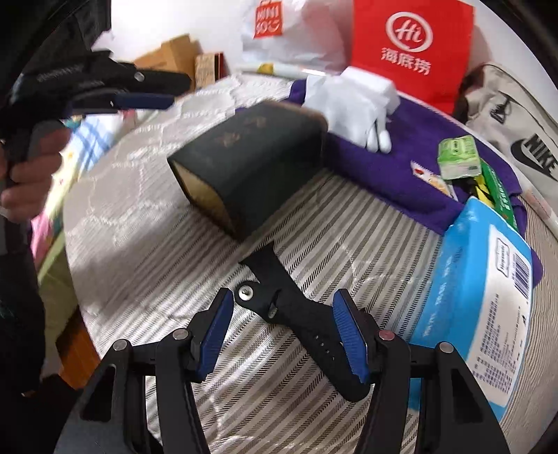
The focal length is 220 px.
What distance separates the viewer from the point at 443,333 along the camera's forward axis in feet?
0.27

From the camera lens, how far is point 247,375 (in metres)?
0.12

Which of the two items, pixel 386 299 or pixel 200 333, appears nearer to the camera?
pixel 200 333

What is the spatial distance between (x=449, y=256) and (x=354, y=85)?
8.71 inches

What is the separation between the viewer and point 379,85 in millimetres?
196

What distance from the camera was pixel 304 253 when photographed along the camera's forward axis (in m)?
0.17

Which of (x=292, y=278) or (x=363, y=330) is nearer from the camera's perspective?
(x=363, y=330)

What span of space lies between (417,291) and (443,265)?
3.0cm

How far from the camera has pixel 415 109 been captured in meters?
0.25

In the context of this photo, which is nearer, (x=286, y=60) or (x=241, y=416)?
(x=241, y=416)

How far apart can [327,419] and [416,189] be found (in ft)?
0.63

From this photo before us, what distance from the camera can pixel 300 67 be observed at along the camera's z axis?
1.095 feet

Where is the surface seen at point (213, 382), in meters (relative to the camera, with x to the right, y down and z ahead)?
(-0.049, 0.101, 0.120)

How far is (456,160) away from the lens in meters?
0.17

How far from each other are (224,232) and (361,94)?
0.735ft

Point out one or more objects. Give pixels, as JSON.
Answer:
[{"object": "blue tissue pack", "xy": [488, 297]}]

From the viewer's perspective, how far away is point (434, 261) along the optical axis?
15.6 centimetres

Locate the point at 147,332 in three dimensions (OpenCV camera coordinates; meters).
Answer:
(-0.112, 0.078, 0.138)
